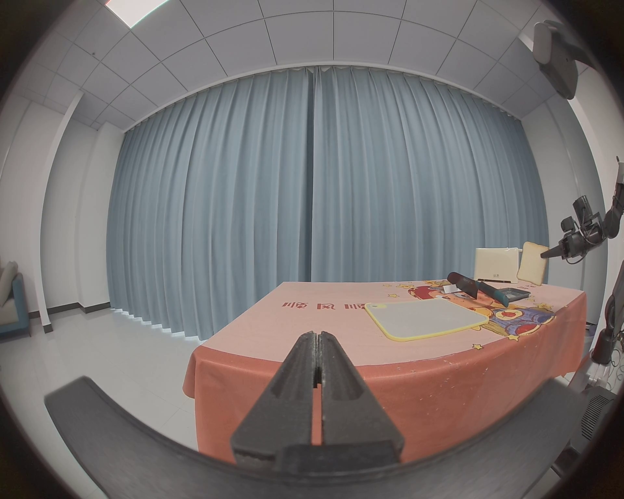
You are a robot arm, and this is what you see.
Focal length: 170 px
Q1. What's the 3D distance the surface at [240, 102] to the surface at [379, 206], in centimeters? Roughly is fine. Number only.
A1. 173

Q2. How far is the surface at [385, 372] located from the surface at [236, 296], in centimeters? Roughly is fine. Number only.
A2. 136

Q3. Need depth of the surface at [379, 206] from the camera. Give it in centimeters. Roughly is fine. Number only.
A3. 120

